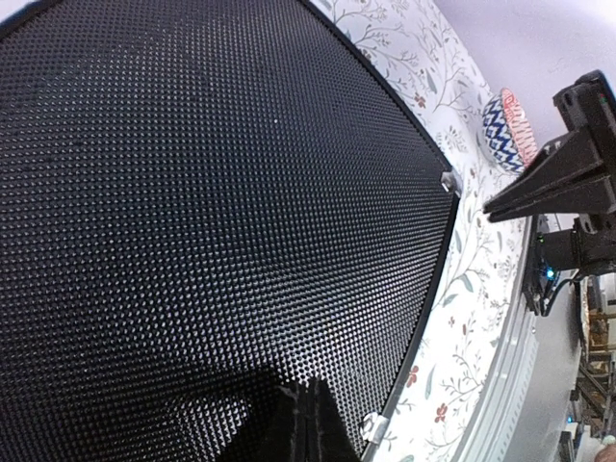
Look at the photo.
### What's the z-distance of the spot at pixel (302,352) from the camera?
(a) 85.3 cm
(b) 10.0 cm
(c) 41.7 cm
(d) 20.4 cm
b

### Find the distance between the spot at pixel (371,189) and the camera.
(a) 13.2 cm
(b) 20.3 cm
a

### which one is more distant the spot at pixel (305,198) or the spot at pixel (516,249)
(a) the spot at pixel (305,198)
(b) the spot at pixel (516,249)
b

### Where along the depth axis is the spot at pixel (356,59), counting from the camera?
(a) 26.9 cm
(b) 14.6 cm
b

